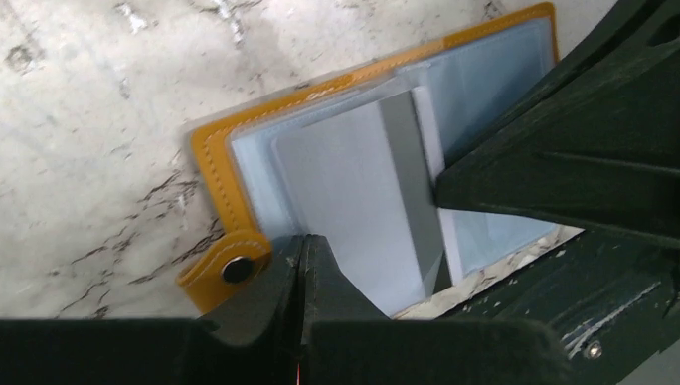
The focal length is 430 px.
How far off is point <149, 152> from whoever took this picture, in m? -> 0.128
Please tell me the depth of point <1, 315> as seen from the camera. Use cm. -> 11.9
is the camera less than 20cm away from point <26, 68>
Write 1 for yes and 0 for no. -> 1
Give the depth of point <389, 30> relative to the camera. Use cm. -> 15.5
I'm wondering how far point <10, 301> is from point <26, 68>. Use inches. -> 2.6
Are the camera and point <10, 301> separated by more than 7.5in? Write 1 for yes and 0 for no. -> 0
